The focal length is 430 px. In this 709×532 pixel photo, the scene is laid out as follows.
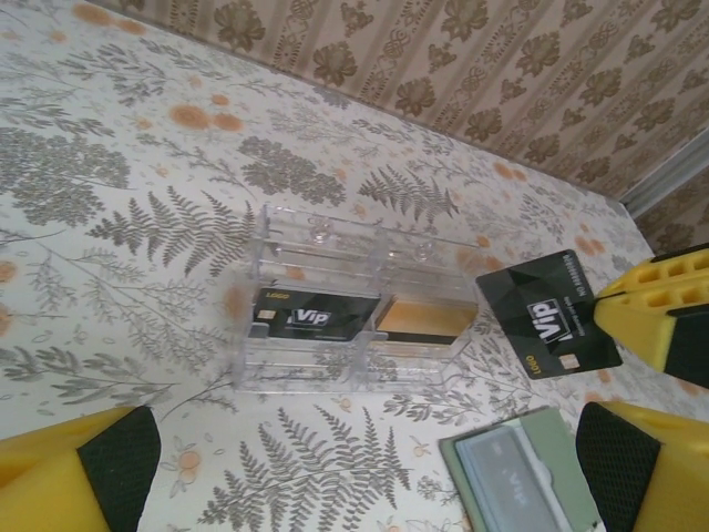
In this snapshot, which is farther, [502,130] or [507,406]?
[502,130]

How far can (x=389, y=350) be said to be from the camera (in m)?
0.391

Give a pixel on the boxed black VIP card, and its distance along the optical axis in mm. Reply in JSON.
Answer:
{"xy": [316, 316], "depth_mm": 325}

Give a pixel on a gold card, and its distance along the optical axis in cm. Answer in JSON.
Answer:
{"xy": [427, 319], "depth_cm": 36.2}

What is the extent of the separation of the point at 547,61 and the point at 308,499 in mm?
688

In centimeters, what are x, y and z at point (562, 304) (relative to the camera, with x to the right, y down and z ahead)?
(10.8, 2.0, 22.8)

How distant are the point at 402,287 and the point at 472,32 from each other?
46.4 centimetres

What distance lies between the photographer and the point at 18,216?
1.062ft

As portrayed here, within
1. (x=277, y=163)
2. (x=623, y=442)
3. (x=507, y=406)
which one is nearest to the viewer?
(x=623, y=442)

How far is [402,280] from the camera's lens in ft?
1.165

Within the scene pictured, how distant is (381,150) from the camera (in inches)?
23.62

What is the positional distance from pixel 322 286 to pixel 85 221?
20.5cm

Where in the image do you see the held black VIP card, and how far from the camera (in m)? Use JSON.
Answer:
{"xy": [548, 316], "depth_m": 0.234}

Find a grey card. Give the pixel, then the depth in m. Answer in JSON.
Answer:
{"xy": [504, 471], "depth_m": 0.369}

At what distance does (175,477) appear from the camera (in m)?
0.272

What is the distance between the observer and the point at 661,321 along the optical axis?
195mm

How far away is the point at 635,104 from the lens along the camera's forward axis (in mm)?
744

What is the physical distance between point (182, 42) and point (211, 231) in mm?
303

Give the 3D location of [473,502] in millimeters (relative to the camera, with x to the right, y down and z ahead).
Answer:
(93, 190, 346)

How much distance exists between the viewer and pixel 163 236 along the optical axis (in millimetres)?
369

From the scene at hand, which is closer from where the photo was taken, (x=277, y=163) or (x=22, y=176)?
(x=22, y=176)
